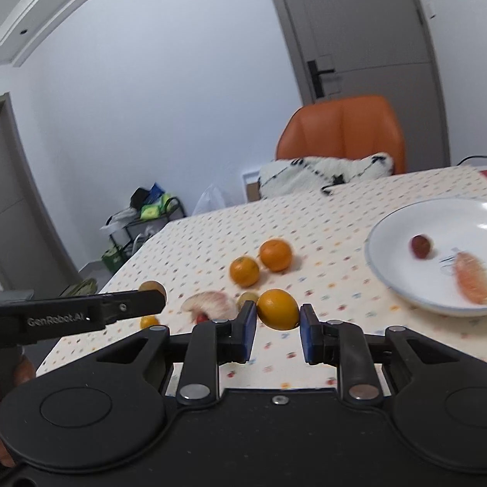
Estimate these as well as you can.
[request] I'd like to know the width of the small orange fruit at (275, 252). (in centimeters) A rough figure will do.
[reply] 4 cm.
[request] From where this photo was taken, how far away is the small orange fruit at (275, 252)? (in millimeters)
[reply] 358 mm.
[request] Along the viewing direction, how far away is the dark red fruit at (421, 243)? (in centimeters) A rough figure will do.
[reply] 30 cm.
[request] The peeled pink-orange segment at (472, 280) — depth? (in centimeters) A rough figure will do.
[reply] 22 cm.
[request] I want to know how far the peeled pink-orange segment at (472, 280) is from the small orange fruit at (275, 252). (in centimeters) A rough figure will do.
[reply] 23 cm.
